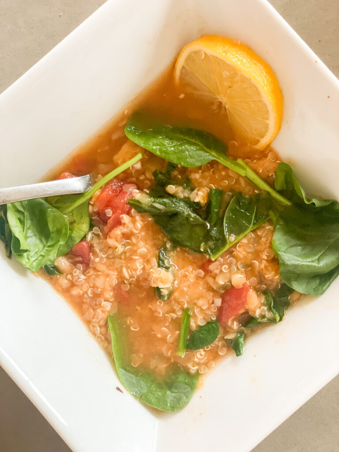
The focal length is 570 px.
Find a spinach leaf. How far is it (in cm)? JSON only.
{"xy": [192, 150], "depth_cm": 24.4}
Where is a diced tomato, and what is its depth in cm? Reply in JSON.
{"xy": [114, 202], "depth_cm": 24.8}
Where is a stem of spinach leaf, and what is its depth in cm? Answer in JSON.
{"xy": [102, 183], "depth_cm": 24.6}
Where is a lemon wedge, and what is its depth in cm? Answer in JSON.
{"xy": [234, 85], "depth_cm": 22.9}
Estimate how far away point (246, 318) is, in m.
0.252
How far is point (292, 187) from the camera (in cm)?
24.2
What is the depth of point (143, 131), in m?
0.248
